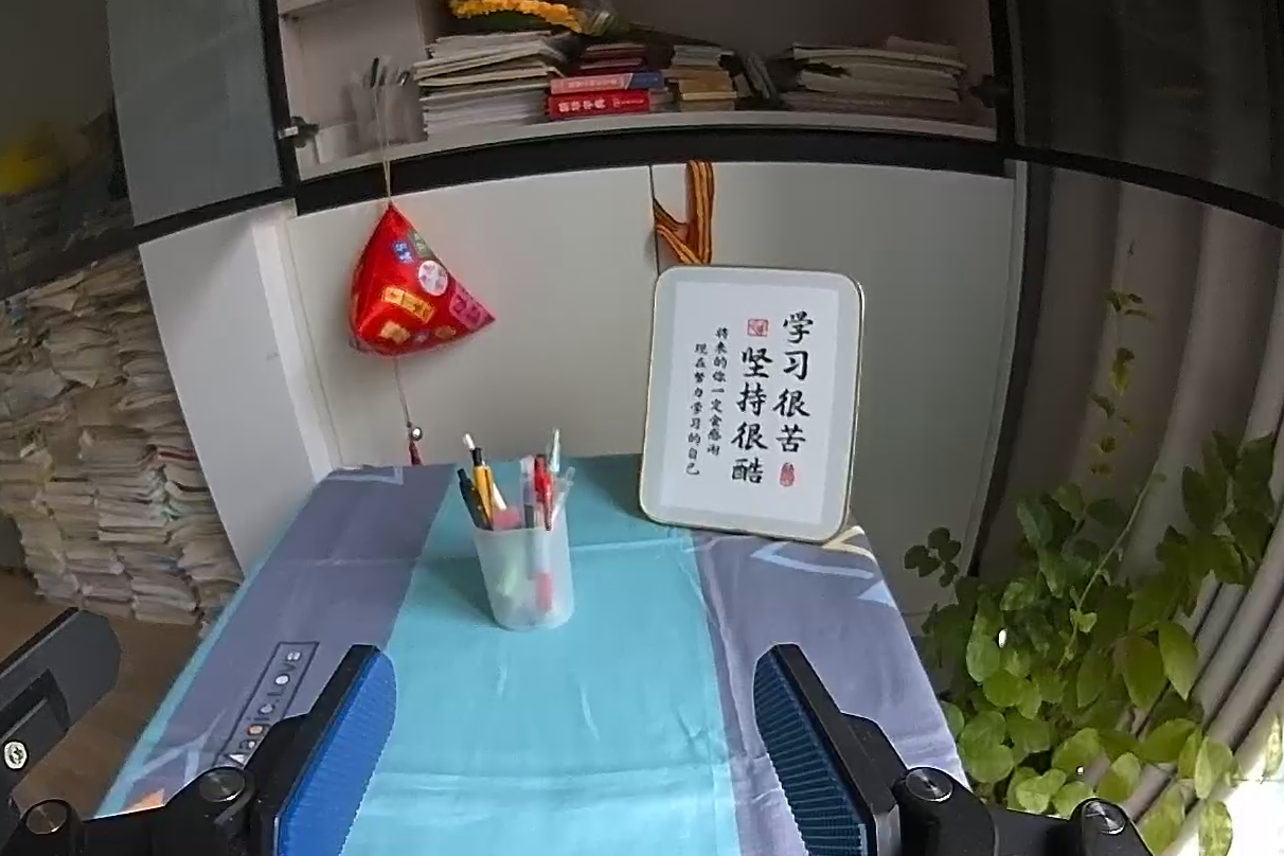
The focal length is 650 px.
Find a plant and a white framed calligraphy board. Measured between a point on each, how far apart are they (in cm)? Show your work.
Plant: pixel (1068, 660), depth ≈ 52.0 cm
White framed calligraphy board: pixel (755, 350), depth ≈ 56.1 cm
Gap in the image plane ≈ 46.4 cm
Depth gap = 56.1 − 52.0 = 4.1 cm
Distance = √(gap in the image plane² + depth gap²) = √(46.4² + 4.1²) = 46.6 cm
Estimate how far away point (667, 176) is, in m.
0.765
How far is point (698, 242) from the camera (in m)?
0.794
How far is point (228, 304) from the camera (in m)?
0.838
